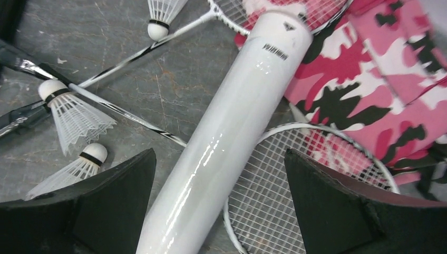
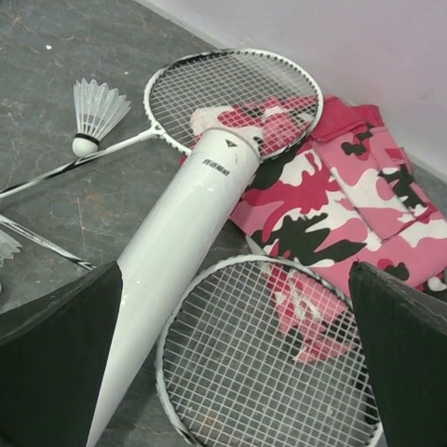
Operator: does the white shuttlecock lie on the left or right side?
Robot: Left
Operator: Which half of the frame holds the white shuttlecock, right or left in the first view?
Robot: Left
